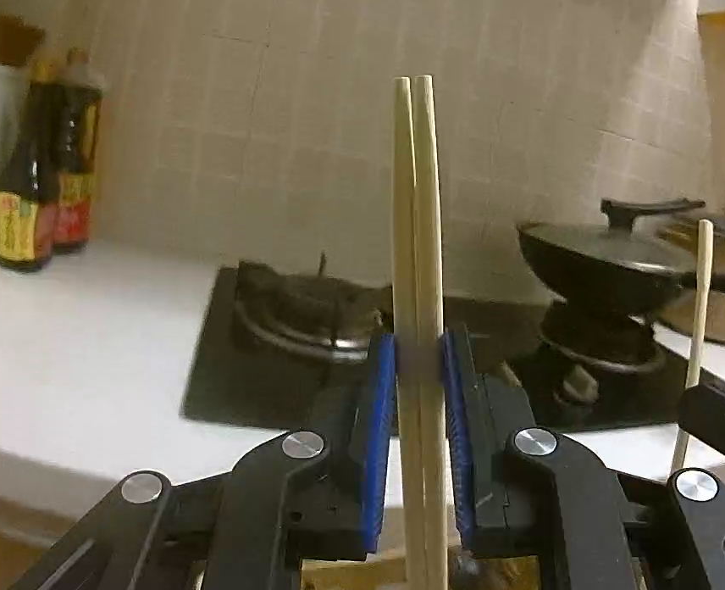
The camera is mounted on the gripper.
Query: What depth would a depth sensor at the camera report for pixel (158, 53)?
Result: Approximately 0.75m.
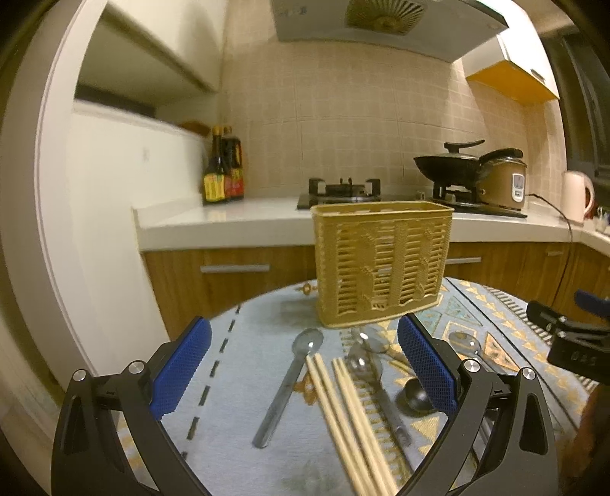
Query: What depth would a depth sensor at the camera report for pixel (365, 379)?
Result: Approximately 0.21m.
